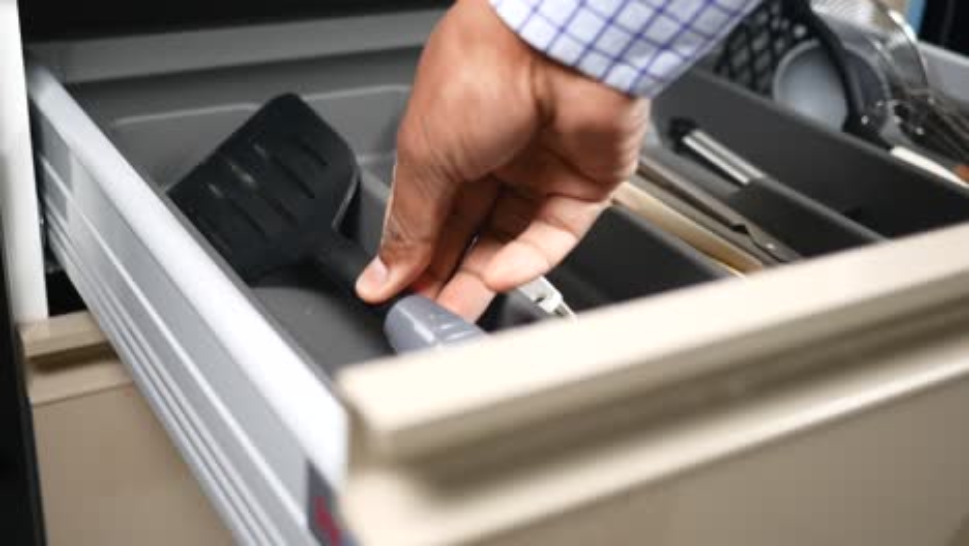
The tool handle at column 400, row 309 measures 0.1 feet across.
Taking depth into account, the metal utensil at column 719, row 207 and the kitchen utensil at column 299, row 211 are 1.1 feet apart.
